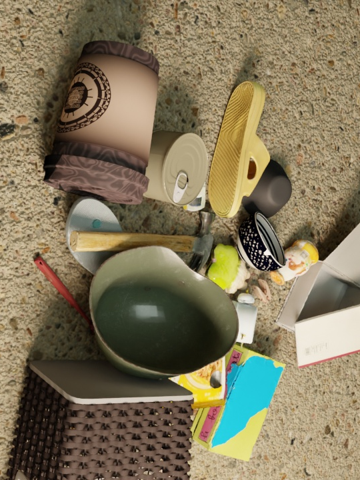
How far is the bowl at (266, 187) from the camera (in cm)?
123.5
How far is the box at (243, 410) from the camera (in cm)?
126.4
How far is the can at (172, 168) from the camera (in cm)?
107.7
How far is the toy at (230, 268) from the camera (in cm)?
122.0
